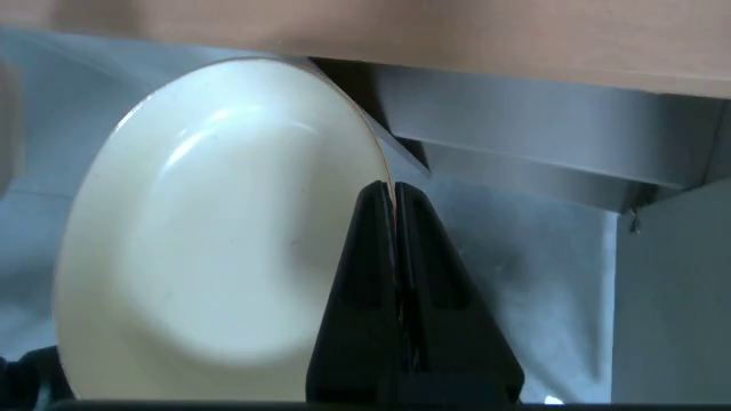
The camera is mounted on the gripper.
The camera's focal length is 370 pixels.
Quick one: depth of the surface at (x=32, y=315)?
0.594 meters
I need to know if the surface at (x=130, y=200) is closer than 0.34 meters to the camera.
yes
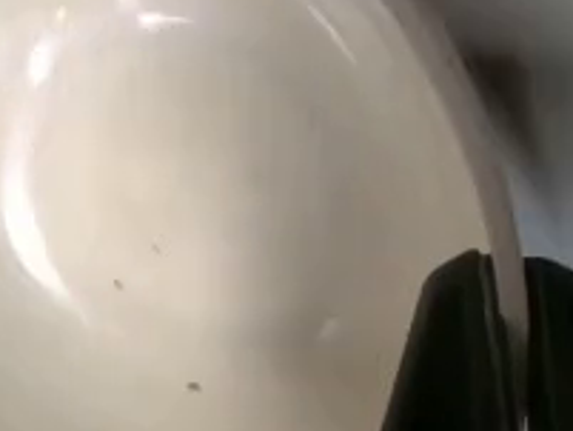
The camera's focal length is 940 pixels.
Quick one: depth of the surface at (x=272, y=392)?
0.161 meters
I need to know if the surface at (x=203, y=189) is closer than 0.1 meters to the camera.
no
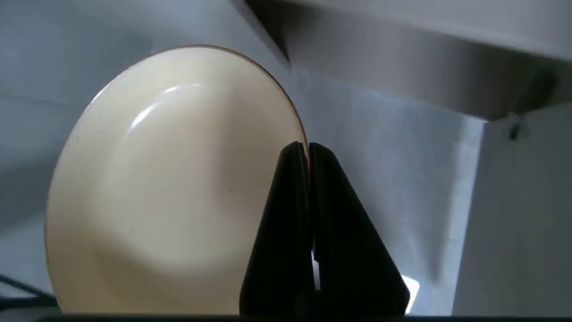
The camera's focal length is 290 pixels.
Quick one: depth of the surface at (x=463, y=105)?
0.493 meters
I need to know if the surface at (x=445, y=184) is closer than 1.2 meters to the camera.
yes
